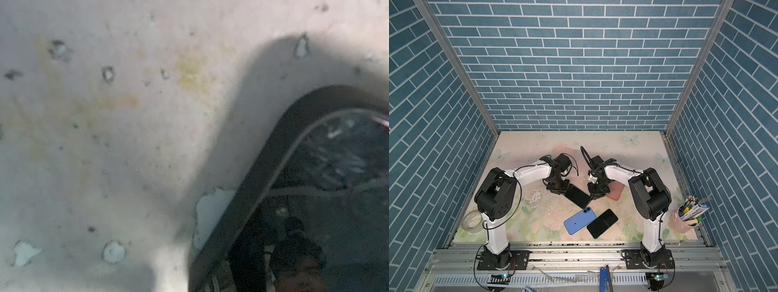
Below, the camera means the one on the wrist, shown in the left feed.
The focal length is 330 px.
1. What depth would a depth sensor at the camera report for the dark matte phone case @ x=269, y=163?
8.1 centimeters.
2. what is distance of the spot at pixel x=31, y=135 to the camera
7.6 centimeters.
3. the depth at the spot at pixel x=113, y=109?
7.6 centimeters.
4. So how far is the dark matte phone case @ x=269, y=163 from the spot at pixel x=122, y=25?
4.5 centimeters.
